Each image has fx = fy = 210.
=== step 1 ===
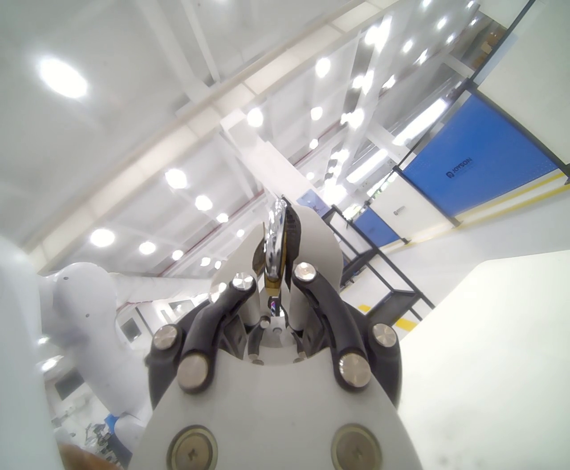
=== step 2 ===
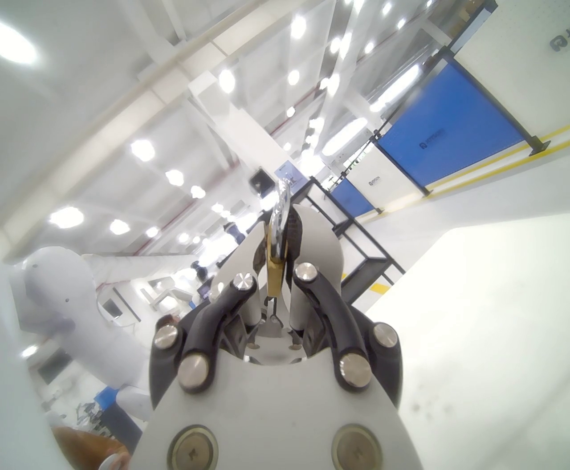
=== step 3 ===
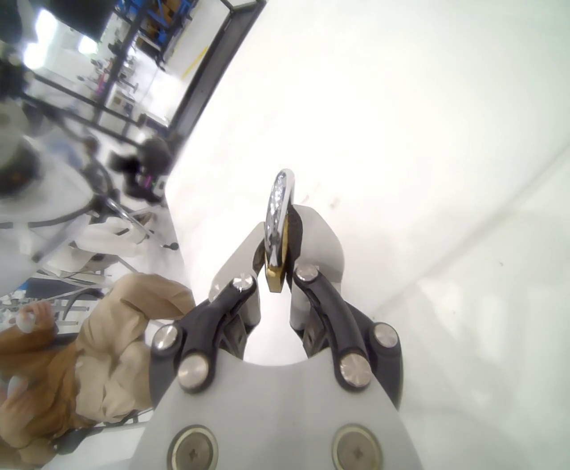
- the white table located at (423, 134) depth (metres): 0.14
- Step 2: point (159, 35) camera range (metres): 2.10
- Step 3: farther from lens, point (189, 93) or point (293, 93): point (189, 93)
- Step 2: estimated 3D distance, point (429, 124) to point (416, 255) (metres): 1.37
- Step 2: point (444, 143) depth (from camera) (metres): 2.18
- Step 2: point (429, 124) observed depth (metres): 2.16
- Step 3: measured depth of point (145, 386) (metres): 0.59
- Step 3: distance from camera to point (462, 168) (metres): 0.12
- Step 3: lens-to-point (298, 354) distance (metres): 0.16
